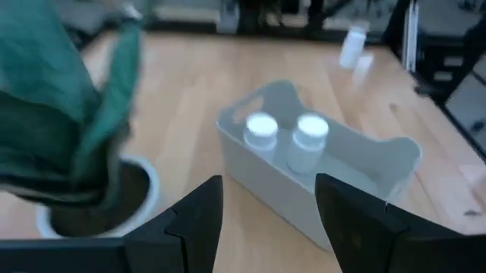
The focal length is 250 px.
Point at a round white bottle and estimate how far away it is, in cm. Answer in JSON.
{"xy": [307, 141], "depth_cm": 28.8}
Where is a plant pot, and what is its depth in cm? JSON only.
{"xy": [63, 223], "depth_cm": 19.7}
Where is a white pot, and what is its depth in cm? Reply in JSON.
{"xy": [146, 211], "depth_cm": 20.4}
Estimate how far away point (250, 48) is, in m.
0.59
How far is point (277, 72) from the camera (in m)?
0.52
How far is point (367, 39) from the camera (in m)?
0.64
